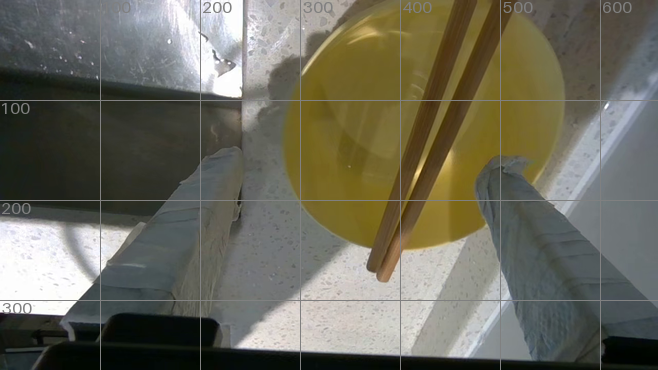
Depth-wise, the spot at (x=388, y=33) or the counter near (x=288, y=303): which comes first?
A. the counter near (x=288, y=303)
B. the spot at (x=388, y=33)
B
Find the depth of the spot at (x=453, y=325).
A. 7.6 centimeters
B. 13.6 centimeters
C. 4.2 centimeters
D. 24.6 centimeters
D
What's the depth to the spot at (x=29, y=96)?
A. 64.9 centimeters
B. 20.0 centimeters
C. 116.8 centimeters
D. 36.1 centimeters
D
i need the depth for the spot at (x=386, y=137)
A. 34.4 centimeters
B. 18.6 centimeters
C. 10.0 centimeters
B
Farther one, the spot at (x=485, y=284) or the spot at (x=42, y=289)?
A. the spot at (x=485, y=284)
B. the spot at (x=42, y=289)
B
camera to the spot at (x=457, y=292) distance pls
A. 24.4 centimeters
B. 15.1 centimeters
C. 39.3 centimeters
A
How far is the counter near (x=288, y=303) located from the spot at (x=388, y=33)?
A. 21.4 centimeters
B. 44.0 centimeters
A
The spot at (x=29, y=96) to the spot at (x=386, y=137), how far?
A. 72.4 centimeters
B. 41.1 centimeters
B
